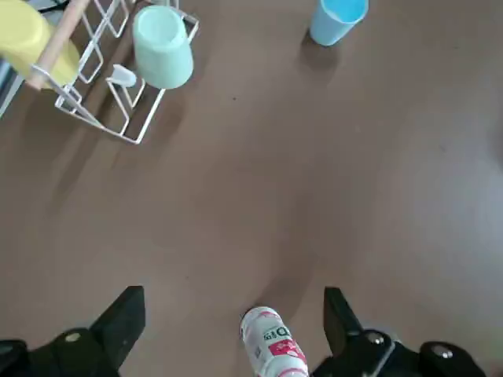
Q1. Would you say the upright bottle is left or right of the gripper?
A1. right

Q2. How far does the TCP still need to travel forward to reach the level of the upright bottle? I need it in inches. Number only.
A2. 7.5

Q3. image from the wrist: is it up or down to get on the upright bottle
A3. down

